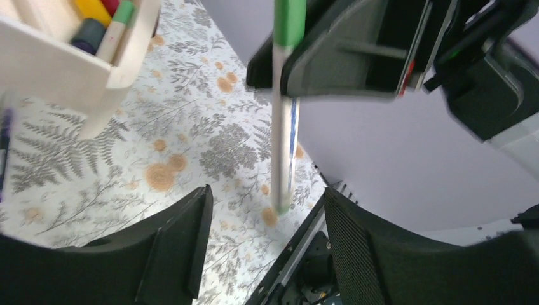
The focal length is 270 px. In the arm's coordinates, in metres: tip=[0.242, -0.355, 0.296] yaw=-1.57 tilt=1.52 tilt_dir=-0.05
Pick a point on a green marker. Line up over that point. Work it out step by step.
Green marker: pixel (286, 117)
Where the gripper would land: (113, 276)
Offset right in the image ≈ -0.023 m (measured parallel to the ground, though from here the point appears right of the landing spot)
Offset up in the image ≈ 0.010 m
Image right, in the arm's axes = (cos(yaw), sin(yaw)) = (cos(-1.57), sin(-1.57)) = (0.001, -1.000)
Image up, in the arm's axes = (-sin(yaw), cos(yaw)) = (1.000, 0.001)
Move = offset right · image right + offset up · image up = -0.023 · (0.001, -1.000) + 0.010 · (1.000, 0.001) = (0.010, 0.023) m
New position = tip + move = (0.242, -0.355) + (0.010, 0.023) = (0.252, -0.332) m
Distance to move = √(0.010² + 0.023²) = 0.025 m
Lined up before the move (within 0.02 m)? 0.025 ≥ 0.02, so no
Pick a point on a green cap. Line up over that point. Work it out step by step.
Green cap: pixel (124, 14)
Where the gripper would land: (113, 276)
Offset right in the image ≈ -0.106 m (measured parallel to the ground, though from here the point appears right of the landing spot)
Offset up in the image ≈ 0.190 m
Image right, in the arm's axes = (cos(yaw), sin(yaw)) = (cos(-1.57), sin(-1.57)) = (0.001, -1.000)
Image up, in the arm's axes = (-sin(yaw), cos(yaw)) = (1.000, 0.001)
Move = offset right · image right + offset up · image up = -0.106 · (0.001, -1.000) + 0.190 · (1.000, 0.001) = (0.190, 0.106) m
New position = tip + move = (0.242, -0.355) + (0.190, 0.106) = (0.432, -0.249) m
Distance to move = √(0.190² + 0.106²) = 0.218 m
Lined up before the move (within 0.02 m)? 0.218 ≥ 0.02, so no
